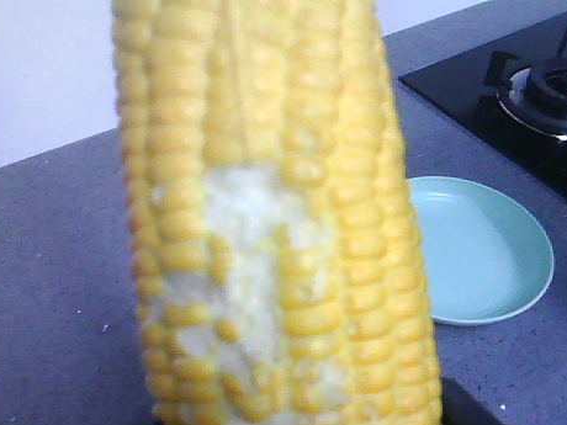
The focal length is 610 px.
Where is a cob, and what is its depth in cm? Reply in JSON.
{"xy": [287, 344], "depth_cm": 8.6}
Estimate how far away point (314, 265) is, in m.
0.086
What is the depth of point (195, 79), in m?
0.084
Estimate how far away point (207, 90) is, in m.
0.084
